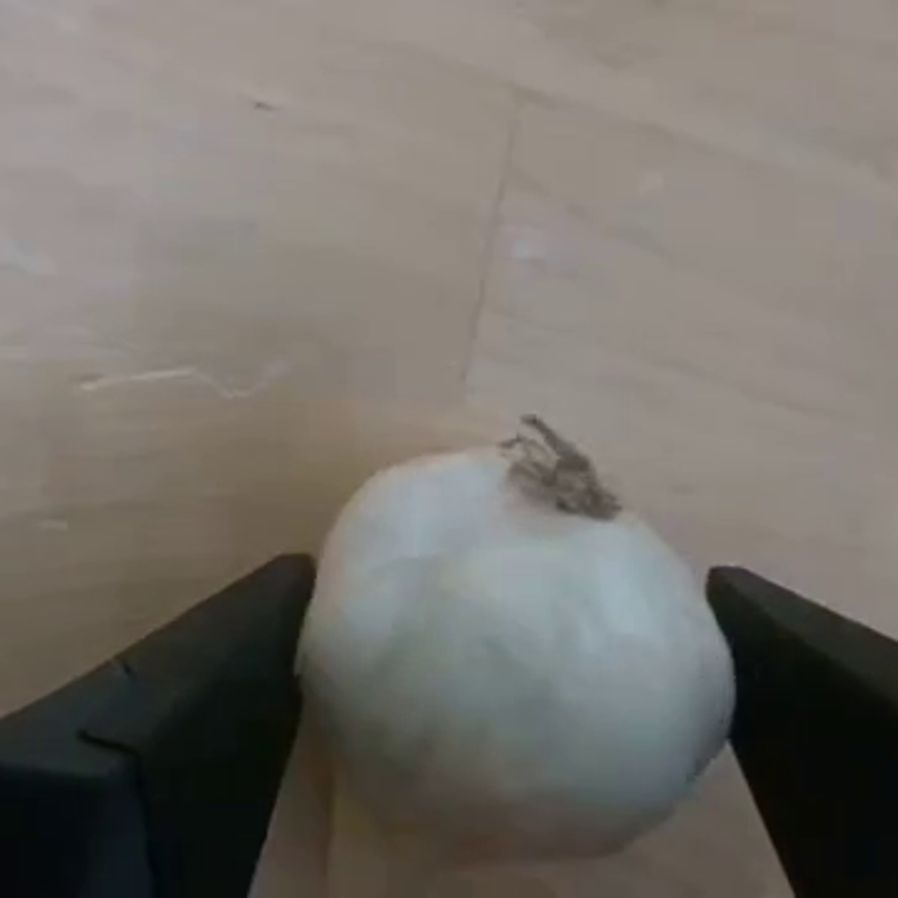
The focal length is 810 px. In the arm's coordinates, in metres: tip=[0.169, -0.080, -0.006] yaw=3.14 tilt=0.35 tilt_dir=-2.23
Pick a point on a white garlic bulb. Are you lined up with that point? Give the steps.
White garlic bulb: pixel (517, 654)
Where the gripper would land: (523, 590)
Error right in the image ≈ -0.010 m
Error up in the image ≈ 0.001 m
Image right, in the arm's axes = (cos(yaw), sin(yaw)) = (cos(3.14), sin(3.14)) = (-1.000, 0.002)
Image up, in the arm's axes = (-sin(yaw), cos(yaw)) = (-0.002, -1.000)
Move = error right × image right + error up × image up = -0.010 × (-1.000, 0.002) + 0.001 × (-0.002, -1.000) = (0.010, -0.001) m
New position = tip + move = (0.169, -0.080) + (0.010, -0.001) = (0.179, -0.081) m
Length of the move = √(0.010² + (-0.001)²) = 0.010 m
Lined up (within 0.02 m)? 0.010 < 0.02, so yes
